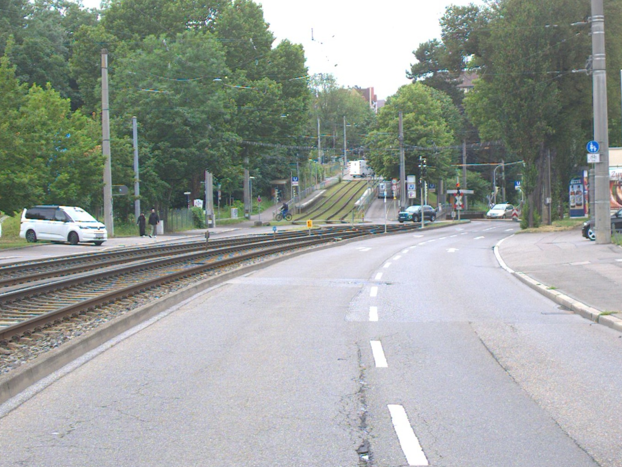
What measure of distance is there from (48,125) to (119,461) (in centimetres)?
6724

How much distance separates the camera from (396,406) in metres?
12.6

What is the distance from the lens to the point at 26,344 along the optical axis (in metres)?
17.8

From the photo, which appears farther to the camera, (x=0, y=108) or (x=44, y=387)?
(x=0, y=108)

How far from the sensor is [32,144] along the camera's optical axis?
2869 inches

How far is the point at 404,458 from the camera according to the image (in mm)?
9997

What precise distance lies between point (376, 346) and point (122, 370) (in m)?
4.06

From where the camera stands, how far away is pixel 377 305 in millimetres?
25013

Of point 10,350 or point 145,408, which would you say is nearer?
point 145,408

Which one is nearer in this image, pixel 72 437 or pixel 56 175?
pixel 72 437

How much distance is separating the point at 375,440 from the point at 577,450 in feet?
4.42

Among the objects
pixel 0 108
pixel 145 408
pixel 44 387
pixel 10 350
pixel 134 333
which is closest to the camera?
pixel 145 408

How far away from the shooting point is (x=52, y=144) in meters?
73.9

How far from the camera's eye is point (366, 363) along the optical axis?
16.0m

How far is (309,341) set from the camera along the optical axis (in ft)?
59.7

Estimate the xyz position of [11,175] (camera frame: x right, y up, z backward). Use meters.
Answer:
(-13.69, 2.65, -71.95)

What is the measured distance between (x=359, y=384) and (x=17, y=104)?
6102cm

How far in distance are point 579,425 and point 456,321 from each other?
33.4ft

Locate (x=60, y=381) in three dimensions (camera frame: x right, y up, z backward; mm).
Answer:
(-2164, -1270, -13610)

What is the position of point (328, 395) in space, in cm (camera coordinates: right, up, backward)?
(15, -133, -1311)

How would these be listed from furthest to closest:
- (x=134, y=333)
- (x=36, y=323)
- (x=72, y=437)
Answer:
(x=36, y=323) → (x=134, y=333) → (x=72, y=437)

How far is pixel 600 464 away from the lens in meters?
9.84

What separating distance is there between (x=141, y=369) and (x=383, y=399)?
9.47 feet
